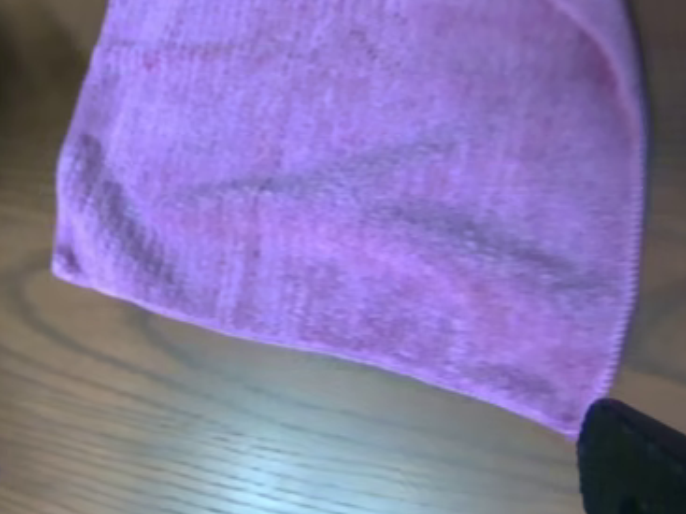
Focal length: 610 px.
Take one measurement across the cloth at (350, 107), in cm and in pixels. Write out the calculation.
Actual size ≈ 30.2 cm
Edges: (99, 41), (641, 185)
Size in pixels = √((641 − 99)² + (185 − 41)²) = 561 px
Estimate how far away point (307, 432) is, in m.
0.288
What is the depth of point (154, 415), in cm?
32.1
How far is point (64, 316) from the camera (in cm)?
35.5
